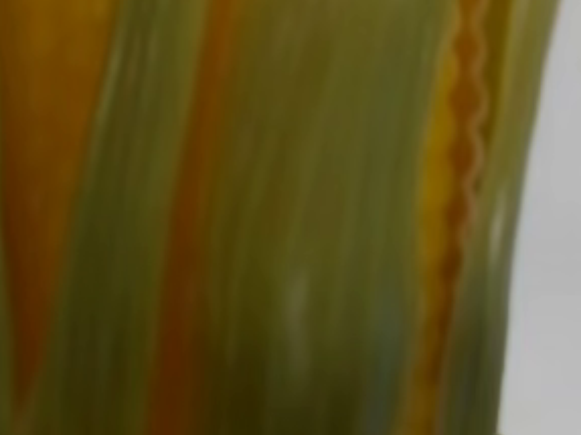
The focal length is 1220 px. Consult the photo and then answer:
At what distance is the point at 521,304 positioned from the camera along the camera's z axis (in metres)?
0.264

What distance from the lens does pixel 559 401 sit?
0.881 ft

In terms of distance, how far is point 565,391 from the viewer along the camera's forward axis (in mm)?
269

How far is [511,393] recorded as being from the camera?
0.266 m

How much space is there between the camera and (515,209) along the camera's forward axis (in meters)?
0.260
